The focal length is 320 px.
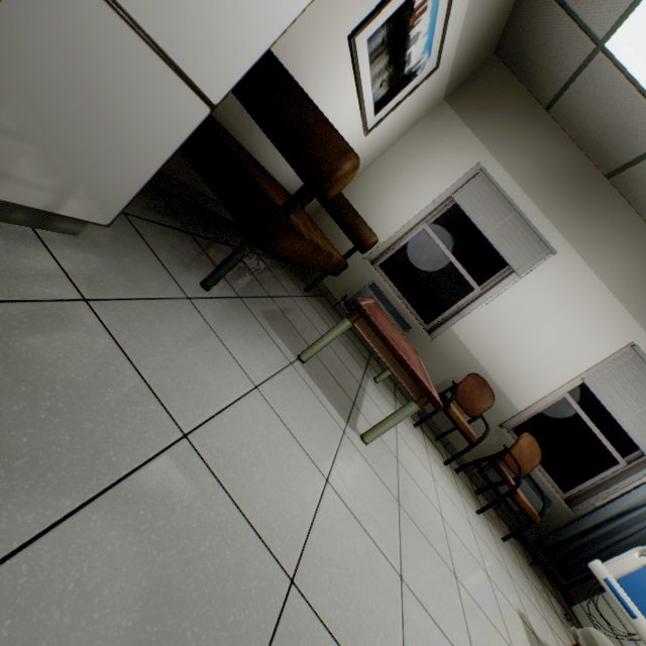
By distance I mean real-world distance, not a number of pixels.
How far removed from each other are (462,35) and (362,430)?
3582 millimetres

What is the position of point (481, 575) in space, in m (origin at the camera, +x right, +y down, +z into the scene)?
(1.06, 1.69, 2.16)

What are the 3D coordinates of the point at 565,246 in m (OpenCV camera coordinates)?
(2.81, -0.88, 3.73)

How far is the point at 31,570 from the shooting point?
1.67 feet

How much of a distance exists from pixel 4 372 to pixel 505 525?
507 cm

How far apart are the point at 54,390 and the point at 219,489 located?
0.48 metres

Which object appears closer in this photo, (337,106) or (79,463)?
(79,463)

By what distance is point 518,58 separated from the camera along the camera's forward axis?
346cm

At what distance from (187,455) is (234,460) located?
0.18m

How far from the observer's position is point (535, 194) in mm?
3754

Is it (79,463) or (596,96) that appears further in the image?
(596,96)

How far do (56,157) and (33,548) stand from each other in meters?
0.85

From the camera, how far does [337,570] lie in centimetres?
107

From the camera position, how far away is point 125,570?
61cm

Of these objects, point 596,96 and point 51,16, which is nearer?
point 51,16

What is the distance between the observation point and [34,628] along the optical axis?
0.47 metres

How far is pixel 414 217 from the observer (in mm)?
4027

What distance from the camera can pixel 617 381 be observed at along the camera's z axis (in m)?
3.71

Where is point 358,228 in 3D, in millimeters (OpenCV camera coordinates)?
(370, -974, 3332)

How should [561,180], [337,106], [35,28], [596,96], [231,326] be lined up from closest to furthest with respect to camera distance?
1. [35,28]
2. [231,326]
3. [337,106]
4. [596,96]
5. [561,180]

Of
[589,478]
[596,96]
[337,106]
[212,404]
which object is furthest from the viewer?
[589,478]

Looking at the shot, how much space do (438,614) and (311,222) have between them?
269cm

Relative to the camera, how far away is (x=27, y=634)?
1.53 feet
